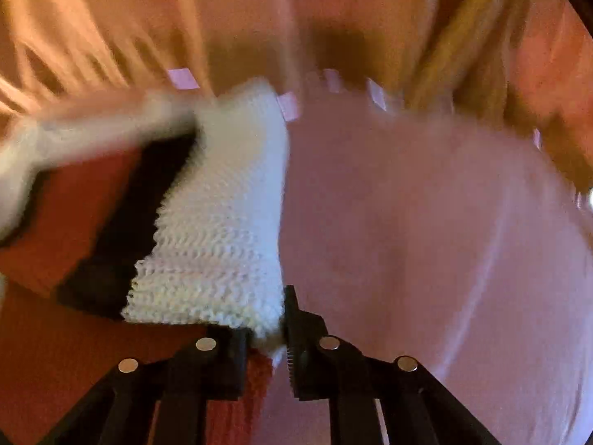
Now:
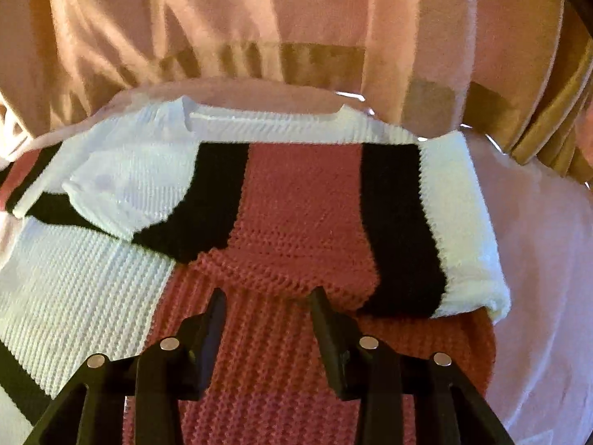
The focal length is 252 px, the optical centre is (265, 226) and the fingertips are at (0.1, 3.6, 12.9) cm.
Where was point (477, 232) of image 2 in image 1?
[235, 207]
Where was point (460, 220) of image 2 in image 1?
[214, 192]
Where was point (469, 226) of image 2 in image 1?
[223, 199]
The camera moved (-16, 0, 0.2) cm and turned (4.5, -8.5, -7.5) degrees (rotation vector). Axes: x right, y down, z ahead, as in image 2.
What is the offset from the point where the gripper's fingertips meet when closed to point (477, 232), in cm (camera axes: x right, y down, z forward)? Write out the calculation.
Match in image 1: (235, 207)
Lens distortion: too large to triangulate
Depth by eye ≈ 14.9 cm
Right of the camera ≈ 17.2 cm
Down from the camera ≈ 0.5 cm
Offset = (right, down, depth) - fingertips = (17.2, 0.5, 14.9) - (0.1, 3.6, 12.9) = (17.1, -3.1, 2.0) cm
Between the fingers? no
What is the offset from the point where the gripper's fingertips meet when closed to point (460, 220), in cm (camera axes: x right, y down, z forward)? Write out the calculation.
Match in image 1: (214, 192)
Lens distortion: too large to triangulate
Depth by eye ≈ 15.9 cm
Right of the camera ≈ 15.9 cm
Down from the camera ≈ -0.5 cm
Offset = (right, down, depth) - fingertips = (15.9, -0.5, 15.9) - (0.1, 3.6, 12.9) = (15.8, -4.1, 3.0) cm
Between the fingers? no
